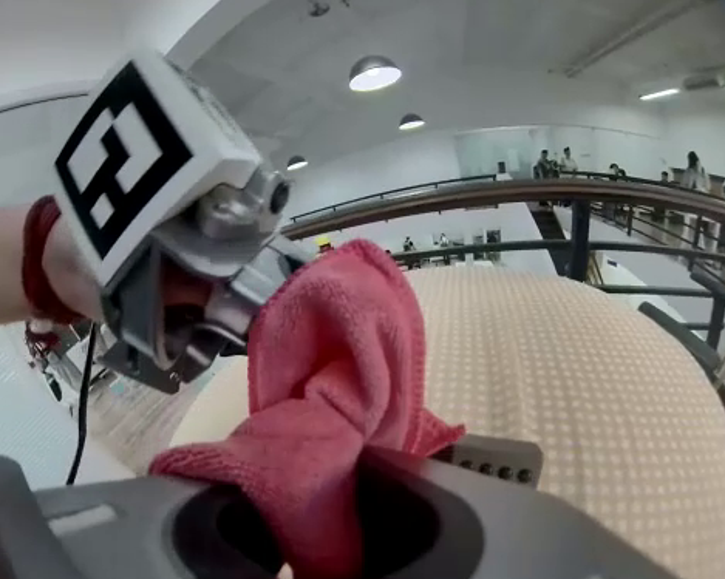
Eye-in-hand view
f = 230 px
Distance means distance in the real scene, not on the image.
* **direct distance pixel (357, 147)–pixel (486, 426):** 769 cm
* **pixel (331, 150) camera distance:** 663 cm
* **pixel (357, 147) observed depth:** 655 cm
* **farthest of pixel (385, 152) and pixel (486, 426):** pixel (385, 152)
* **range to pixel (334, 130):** 604 cm
